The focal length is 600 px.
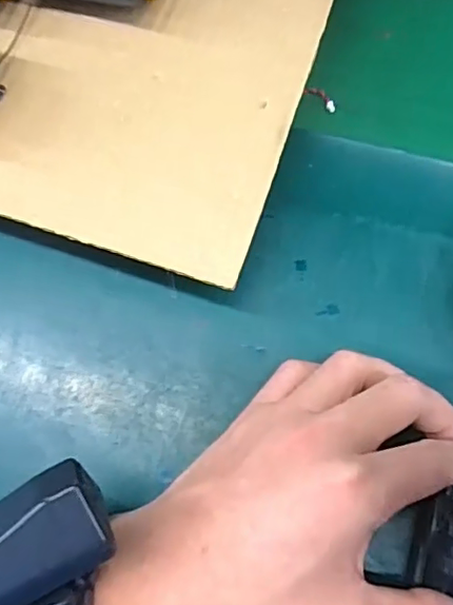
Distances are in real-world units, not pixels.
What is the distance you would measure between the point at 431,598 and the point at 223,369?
134 millimetres

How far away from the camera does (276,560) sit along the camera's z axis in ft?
0.722

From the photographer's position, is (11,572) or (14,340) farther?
(14,340)

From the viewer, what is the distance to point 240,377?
306mm

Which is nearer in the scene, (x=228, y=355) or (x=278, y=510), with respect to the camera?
(x=278, y=510)

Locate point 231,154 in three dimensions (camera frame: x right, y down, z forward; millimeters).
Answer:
(2, -68, 274)

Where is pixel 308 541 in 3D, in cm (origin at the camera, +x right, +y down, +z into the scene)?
(3.0, 8.7, 22.1)

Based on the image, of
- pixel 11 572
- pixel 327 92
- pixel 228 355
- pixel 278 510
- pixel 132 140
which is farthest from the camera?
pixel 327 92

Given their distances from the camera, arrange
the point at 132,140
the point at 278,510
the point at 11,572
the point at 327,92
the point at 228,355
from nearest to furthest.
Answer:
the point at 11,572
the point at 278,510
the point at 132,140
the point at 228,355
the point at 327,92

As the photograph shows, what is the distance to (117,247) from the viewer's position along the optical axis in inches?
10.31

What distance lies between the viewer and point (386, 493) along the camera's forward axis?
0.227 meters

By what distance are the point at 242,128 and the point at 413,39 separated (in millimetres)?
154

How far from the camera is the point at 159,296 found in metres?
0.311

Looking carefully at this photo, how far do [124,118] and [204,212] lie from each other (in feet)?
0.200

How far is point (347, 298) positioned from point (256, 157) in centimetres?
8.9

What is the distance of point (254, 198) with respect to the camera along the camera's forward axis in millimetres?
267

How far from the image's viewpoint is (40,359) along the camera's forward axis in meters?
0.308

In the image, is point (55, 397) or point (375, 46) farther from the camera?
point (375, 46)

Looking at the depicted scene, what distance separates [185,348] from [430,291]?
0.425ft

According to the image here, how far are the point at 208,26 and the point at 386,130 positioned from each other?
120mm

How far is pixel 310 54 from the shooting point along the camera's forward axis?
292 millimetres

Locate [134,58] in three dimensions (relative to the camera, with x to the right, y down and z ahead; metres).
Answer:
(-0.045, -0.119, 0.286)

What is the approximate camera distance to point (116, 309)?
0.311 metres
